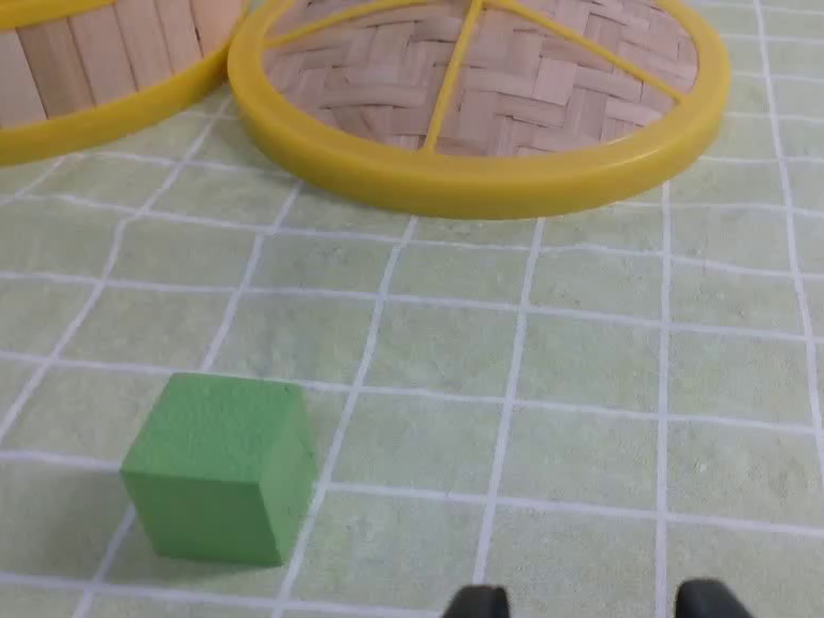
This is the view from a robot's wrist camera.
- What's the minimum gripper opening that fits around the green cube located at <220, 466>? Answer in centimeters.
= 5
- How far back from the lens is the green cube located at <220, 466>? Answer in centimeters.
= 23
